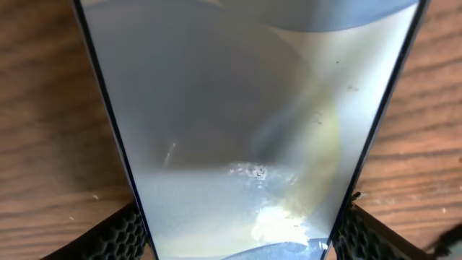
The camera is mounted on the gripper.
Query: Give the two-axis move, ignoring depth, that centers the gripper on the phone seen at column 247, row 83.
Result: right: 5 millimeters and up: 55 millimeters
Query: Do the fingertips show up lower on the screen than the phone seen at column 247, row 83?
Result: yes
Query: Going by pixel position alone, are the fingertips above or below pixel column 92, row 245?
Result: above
